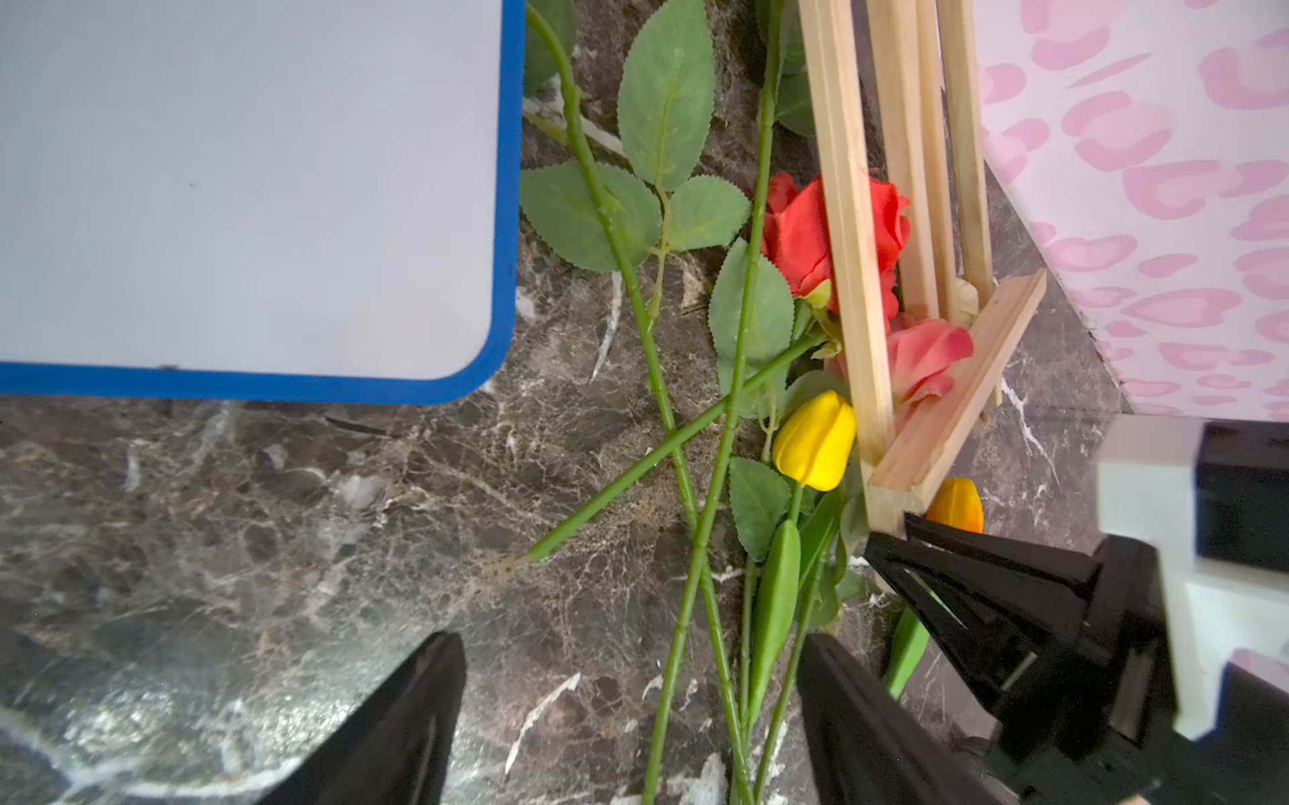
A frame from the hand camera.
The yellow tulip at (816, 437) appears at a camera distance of 21.5 centimeters.
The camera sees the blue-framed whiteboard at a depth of 9.6 centimeters.
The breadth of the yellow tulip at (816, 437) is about 3.3 centimeters.
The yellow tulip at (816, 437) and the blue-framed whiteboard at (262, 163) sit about 21.5 centimeters from each other.
